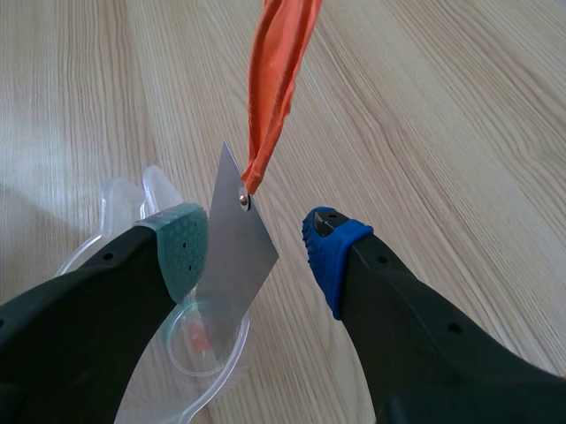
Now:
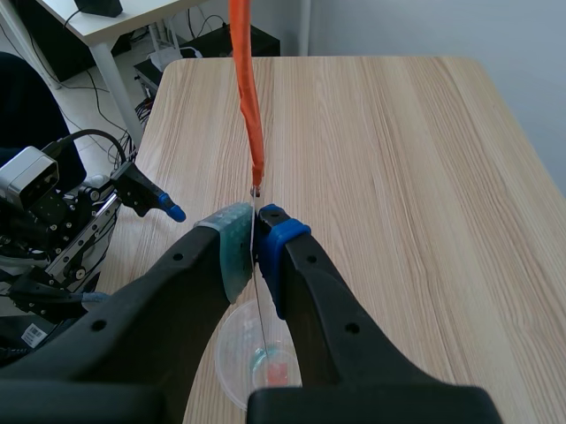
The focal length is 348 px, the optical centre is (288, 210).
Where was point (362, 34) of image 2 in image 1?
out of view
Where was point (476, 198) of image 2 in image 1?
[422, 14]
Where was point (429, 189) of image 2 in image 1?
[357, 22]
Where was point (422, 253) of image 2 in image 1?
[369, 105]
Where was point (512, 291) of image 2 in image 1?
[501, 114]
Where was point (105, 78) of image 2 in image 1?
out of view
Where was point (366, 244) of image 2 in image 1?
[290, 116]
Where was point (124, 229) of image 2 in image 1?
out of view
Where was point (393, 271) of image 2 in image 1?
[336, 139]
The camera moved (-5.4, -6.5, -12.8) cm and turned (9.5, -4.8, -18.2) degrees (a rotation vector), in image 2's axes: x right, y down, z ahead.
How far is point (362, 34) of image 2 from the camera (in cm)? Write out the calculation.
Same point in image 1: out of view, so can't triangulate
Estimated depth ≈ 105.2 cm
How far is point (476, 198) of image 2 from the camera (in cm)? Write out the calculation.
Same point in image 1: (422, 14)
Lens distortion: small
Corrected for the turn = (422, 14) rotated by (-9.5, 4.8, 18.2) degrees = (491, 130)
Disparity in y = 130 - 198 = -68 px
Pixels from centre = 130 - 210 = -80 px
Depth = (focal length * move down - pixels from centre * move ahead) / disparity = (348 * (-6.5) - (-80) * (-12.8)) / (-68) = (-2262 - 1024) / (-68) = -3286 / (-68) = 48.3 cm
